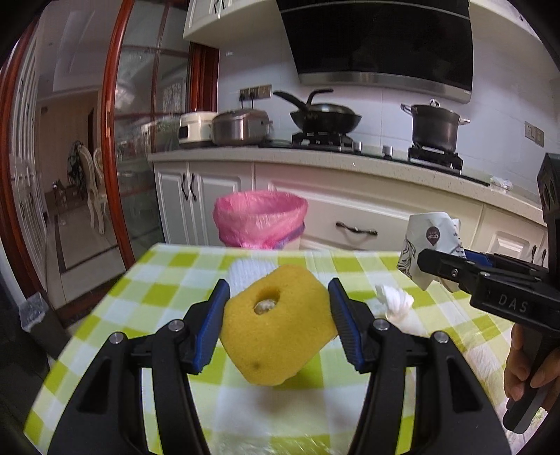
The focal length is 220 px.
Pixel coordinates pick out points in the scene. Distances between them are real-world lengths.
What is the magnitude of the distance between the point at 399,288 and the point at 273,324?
329 mm

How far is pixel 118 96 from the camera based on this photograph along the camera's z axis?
0.84m

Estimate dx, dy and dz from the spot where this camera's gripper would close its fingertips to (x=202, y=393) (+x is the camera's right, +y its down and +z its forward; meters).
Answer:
(-0.083, 0.142, 0.044)

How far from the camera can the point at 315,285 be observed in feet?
0.41

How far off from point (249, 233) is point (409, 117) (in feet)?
3.25

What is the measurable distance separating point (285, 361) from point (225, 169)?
2.592ft

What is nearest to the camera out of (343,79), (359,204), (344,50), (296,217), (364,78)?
(296,217)

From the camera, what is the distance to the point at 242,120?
0.97 m

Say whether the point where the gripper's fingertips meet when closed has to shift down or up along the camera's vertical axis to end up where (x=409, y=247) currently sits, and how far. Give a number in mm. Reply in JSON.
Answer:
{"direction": "up", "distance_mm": 21}

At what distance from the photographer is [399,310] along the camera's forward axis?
9.96 inches

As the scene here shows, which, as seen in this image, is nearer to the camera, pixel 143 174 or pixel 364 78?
pixel 364 78

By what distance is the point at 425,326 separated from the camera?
25.2 cm

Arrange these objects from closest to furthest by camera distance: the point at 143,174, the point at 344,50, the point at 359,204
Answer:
the point at 359,204
the point at 344,50
the point at 143,174

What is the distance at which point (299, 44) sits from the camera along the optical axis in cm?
77.4

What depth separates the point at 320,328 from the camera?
0.11m

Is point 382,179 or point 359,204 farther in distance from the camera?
point 359,204

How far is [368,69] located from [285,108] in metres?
0.56

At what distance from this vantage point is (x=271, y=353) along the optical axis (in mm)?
98

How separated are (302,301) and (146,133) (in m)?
1.51

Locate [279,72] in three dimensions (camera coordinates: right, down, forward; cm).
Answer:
(0.4, -97.4, 107.8)

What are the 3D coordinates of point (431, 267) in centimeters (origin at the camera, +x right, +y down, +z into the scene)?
(11.7, 2.9, 13.5)

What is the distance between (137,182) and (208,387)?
55.14 inches

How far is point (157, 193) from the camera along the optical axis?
114.5 cm

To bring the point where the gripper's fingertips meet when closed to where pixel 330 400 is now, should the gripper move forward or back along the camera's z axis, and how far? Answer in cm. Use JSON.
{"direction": "forward", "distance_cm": 4.1}

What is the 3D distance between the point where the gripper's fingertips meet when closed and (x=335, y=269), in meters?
0.30

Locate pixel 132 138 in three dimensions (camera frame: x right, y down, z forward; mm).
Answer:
(-931, -585, 1047)

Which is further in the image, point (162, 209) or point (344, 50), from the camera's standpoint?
point (162, 209)
